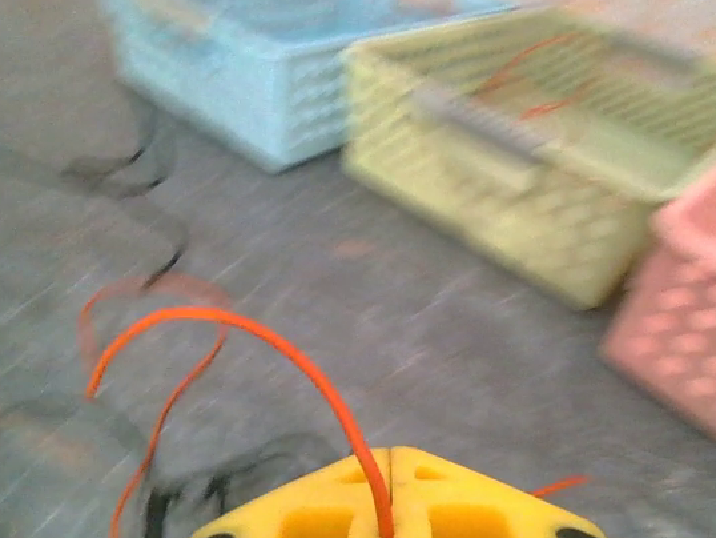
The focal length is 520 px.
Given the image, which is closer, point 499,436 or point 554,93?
point 499,436

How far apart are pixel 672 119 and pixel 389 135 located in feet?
0.953

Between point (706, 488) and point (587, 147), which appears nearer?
point (706, 488)

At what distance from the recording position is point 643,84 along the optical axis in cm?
45.2

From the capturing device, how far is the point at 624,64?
0.458 meters

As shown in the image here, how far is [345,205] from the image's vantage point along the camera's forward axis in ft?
1.103

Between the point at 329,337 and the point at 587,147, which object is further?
the point at 587,147

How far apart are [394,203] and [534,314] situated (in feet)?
0.395

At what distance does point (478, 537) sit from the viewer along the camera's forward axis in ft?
0.235

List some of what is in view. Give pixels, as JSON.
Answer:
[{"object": "red-orange cable", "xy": [278, 342]}]

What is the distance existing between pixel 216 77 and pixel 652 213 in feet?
0.903

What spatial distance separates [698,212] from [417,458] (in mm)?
240

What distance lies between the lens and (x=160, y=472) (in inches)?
7.49

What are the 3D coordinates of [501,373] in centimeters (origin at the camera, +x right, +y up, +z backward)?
(6.8, -5.0, -24.2)

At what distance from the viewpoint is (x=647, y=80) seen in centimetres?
44.9

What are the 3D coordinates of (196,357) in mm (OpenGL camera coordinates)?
(-70, -39, -231)

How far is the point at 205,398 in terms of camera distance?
0.216m

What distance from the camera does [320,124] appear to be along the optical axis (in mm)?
355
